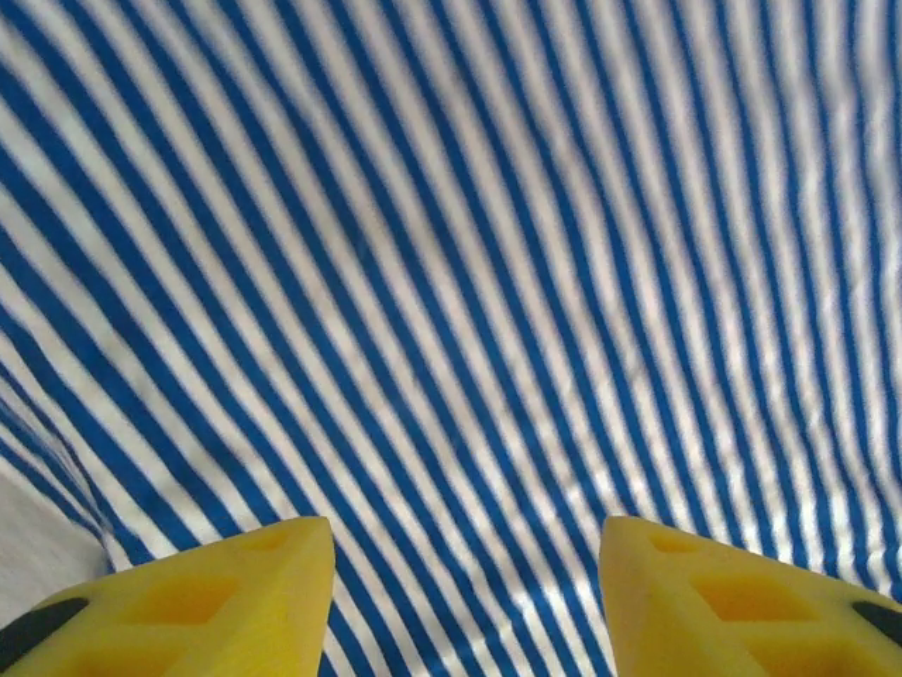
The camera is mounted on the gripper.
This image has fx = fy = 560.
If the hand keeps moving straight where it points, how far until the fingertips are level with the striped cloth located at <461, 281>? 5.9 cm.
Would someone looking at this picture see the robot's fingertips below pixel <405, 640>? No.
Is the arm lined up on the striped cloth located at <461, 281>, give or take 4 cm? yes
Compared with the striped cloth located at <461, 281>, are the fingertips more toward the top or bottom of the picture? Bottom.
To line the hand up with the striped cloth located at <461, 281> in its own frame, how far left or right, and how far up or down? Left 0.1 cm and up 2.6 cm.
